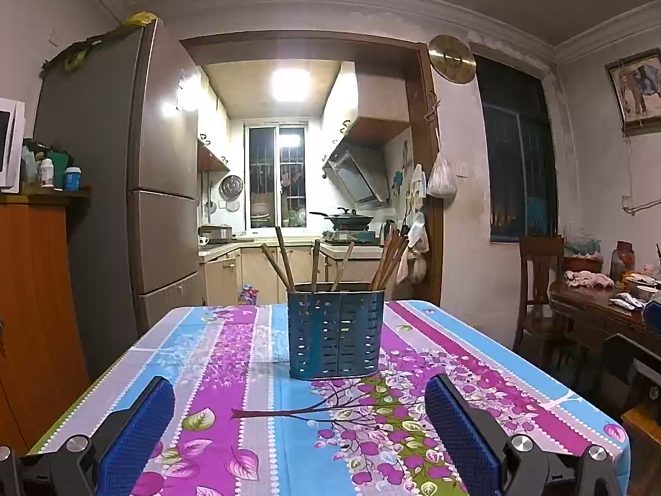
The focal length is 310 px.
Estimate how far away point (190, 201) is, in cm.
134.3
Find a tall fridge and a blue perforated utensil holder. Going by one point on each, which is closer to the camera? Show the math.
Tall fridge: at (133, 238), depth ~ 92.4 cm
Blue perforated utensil holder: at (334, 330), depth ~ 46.2 cm
Compare the depths: 46.2 < 92.4
Closer: blue perforated utensil holder
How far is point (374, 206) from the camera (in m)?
2.703
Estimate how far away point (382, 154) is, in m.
2.419
